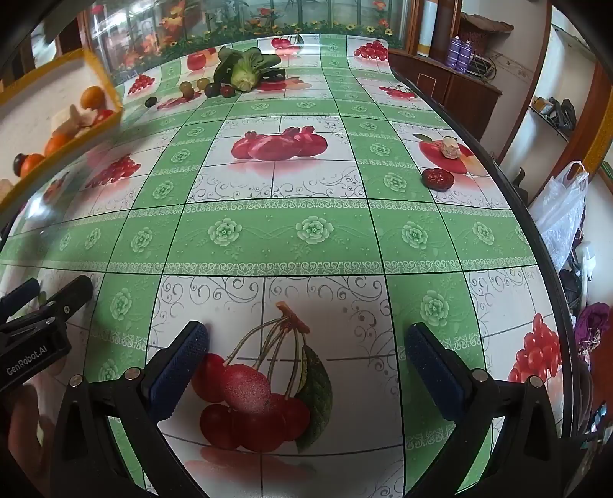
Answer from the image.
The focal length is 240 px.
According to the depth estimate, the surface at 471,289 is 4.7 inches from the camera.
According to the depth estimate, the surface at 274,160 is 7.2 inches from the camera.
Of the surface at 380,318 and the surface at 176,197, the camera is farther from the surface at 176,197.
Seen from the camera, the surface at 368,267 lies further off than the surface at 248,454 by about 2.1 inches.
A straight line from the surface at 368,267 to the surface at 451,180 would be 4.3 inches long.
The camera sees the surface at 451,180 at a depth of 6.2 inches.
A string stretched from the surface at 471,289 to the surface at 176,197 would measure 8.7 inches.
